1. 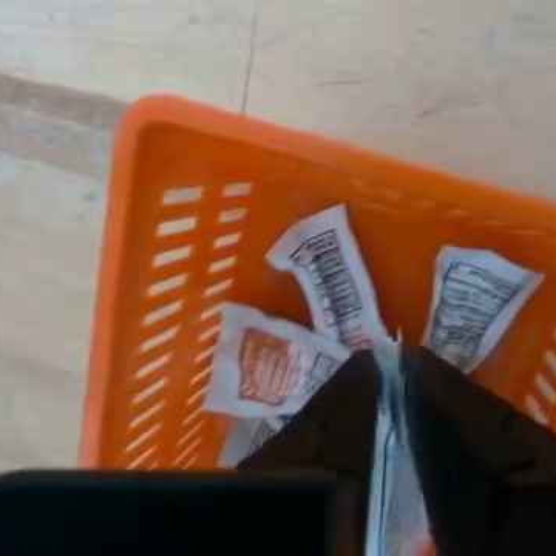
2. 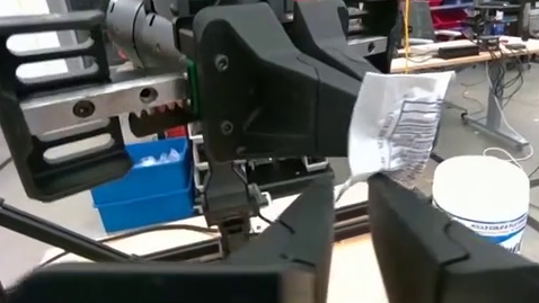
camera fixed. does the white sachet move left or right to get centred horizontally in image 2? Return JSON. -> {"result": "left"}
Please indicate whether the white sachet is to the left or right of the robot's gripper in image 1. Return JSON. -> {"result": "right"}
